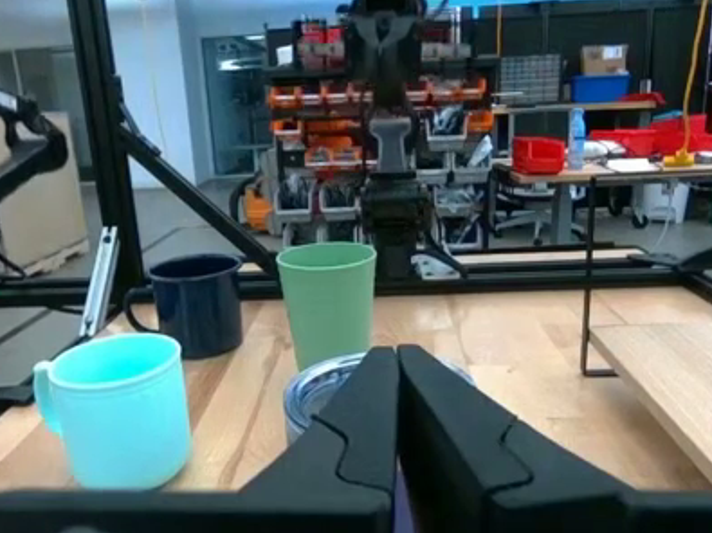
[request] Asked which side of the green cup the black mug at (199,321) is on, which answer would be a lie, left or right? Format: JSON
[reply] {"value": "right"}
[request] If you widened the canvas to add room next to the green cup on the side away from the black mug at (199,321), which edge would you extend, left or right? Format: JSON
[reply] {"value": "right"}
[request] Suppose the picture is rotated 270 degrees clockwise. Is the cyan mug at (110,386) then in the top or bottom half? Format: JSON
[reply] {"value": "bottom"}
[request] Of the statements the black mug at (199,321) is nearer or the cyan mug at (110,386) is nearer, regarding closeness to the lens, which one holds? Format: JSON
[reply] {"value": "the cyan mug is nearer"}
[request] Compared with the green cup, does the cyan mug at (110,386) have more room between it and the photo's bottom edge? Format: JSON
[reply] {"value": "no"}
[request] If the camera's view of one object were obstructed by the other after lining them up, which would be doing the obstructing, the cyan mug at (110,386) or the black mug at (199,321)? Format: JSON
[reply] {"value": "the cyan mug"}
